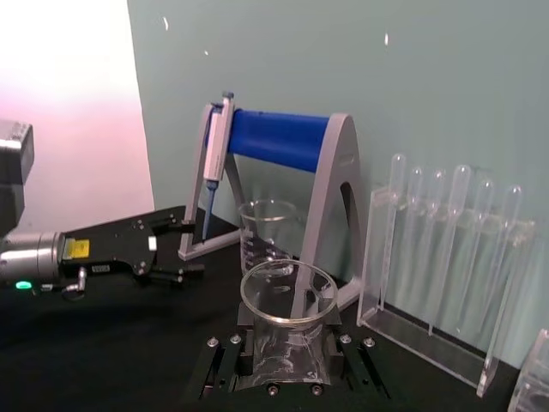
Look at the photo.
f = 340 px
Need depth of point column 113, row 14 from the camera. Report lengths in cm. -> Approximately 85.5 cm.
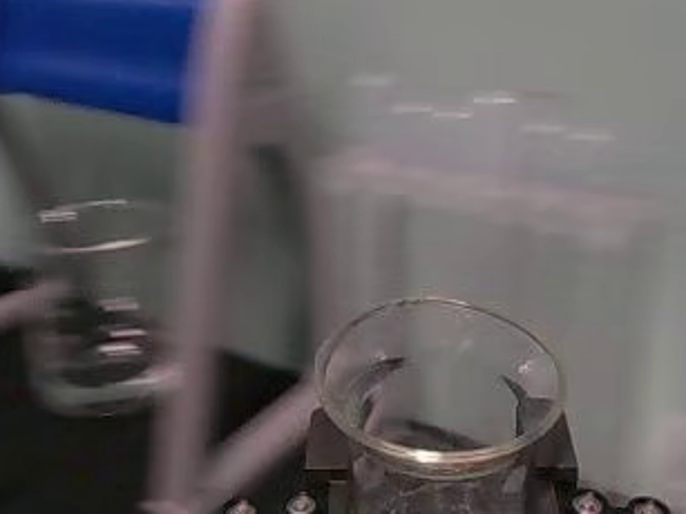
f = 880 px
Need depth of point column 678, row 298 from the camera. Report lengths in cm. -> Approximately 43.2 cm.
